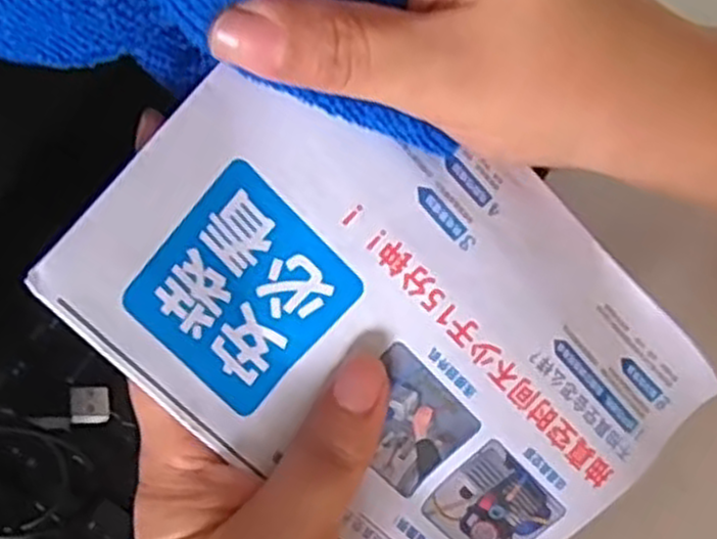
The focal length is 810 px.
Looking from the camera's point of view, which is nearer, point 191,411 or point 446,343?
point 191,411

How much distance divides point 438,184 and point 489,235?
2.0 cm

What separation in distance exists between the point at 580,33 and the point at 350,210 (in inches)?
2.74

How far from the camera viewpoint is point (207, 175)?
7.77 inches

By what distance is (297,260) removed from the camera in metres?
0.212

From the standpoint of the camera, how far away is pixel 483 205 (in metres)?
0.227

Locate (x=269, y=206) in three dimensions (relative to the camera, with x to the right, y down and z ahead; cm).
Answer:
(-2.2, -1.6, 20.9)

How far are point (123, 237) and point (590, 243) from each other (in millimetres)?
133

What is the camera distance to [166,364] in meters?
0.192

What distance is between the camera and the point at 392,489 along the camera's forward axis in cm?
22.7

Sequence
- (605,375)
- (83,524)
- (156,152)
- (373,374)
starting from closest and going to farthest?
(156,152) → (373,374) → (605,375) → (83,524)

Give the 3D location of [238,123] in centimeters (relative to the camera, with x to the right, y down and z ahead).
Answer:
(-2.9, -3.5, 20.2)

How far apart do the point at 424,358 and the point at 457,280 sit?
0.023 meters

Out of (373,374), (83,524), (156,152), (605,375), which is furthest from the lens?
(83,524)

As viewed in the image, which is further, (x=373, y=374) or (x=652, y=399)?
(x=652, y=399)

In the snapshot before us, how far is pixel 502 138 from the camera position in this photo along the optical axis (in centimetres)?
20.6

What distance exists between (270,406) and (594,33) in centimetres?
12.1

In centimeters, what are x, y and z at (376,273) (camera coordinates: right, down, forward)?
(0.5, 0.1, 21.6)

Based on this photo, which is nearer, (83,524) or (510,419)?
(510,419)

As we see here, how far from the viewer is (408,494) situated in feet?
0.748

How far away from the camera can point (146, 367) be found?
189 millimetres

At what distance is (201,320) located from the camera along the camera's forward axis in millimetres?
199

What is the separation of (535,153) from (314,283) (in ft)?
0.216
